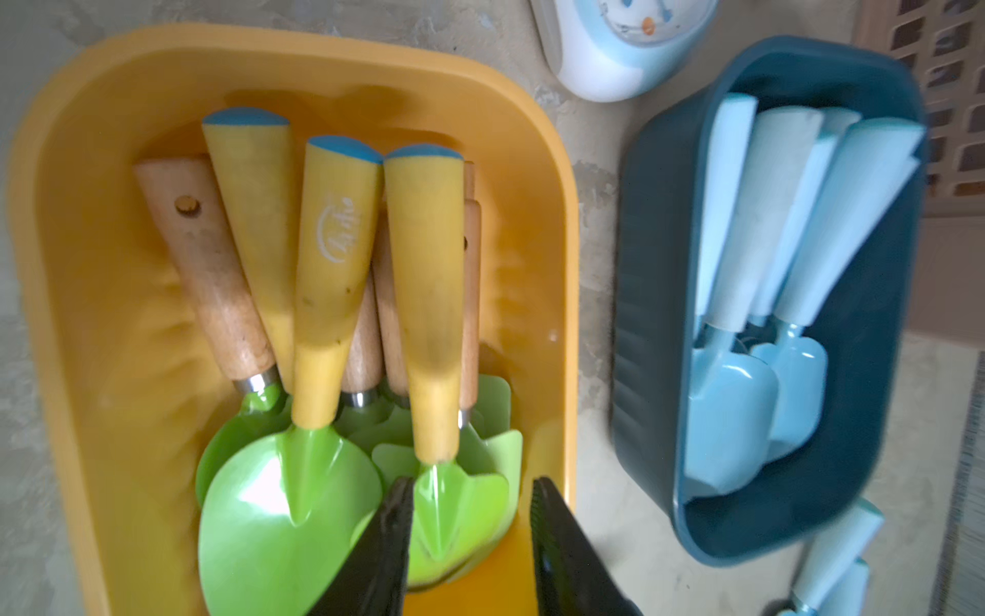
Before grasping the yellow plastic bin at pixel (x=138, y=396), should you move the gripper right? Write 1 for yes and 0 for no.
0
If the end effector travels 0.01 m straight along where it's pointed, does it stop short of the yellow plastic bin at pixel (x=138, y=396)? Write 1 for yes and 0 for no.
1
